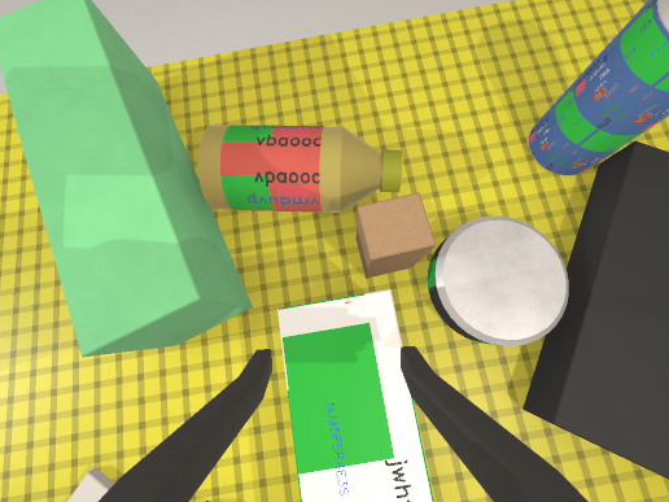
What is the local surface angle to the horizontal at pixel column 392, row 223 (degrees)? 0 deg.
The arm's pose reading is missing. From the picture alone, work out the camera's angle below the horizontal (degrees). 78 deg.
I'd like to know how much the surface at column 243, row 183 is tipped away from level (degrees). 43 deg.
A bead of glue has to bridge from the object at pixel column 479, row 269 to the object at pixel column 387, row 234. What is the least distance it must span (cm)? 1 cm.
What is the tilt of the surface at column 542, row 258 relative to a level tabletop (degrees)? 0 deg.
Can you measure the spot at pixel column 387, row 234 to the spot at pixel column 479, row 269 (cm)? 8 cm.
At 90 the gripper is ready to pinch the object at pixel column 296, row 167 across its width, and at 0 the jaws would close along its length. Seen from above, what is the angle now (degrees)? 4 deg.
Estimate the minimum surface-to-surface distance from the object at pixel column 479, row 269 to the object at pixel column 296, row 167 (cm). 5 cm.
